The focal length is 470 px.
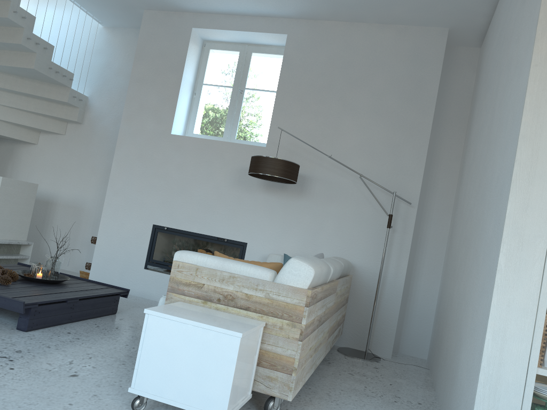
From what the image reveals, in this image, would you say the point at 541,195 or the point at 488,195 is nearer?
the point at 541,195

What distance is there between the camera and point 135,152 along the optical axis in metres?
5.36

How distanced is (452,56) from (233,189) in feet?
8.79

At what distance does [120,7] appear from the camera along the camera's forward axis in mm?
5576

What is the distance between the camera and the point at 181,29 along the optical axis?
17.6 ft

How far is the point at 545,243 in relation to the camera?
2111mm

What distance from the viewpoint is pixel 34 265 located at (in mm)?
3986

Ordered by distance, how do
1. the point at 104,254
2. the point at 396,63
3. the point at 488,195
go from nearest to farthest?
1. the point at 488,195
2. the point at 396,63
3. the point at 104,254

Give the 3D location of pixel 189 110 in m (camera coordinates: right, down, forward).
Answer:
(-0.99, -1.19, 5.60)

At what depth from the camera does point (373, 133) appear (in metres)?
4.69

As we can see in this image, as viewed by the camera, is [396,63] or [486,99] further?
[396,63]

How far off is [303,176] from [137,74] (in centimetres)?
233

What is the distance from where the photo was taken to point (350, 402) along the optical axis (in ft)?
9.78

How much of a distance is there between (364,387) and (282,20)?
3.74 meters

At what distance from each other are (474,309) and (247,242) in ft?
8.98

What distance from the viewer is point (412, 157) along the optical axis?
4573 mm

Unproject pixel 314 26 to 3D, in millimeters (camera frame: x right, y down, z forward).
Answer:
(428, -1932, 4956)

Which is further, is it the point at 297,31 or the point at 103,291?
the point at 297,31

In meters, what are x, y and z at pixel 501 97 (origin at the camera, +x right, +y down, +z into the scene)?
(1.39, -0.69, 2.88)

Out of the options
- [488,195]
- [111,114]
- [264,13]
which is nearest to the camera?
[488,195]

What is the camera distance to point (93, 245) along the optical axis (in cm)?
600

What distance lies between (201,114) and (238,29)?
1042 mm

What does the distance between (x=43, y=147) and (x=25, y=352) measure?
4.27 m
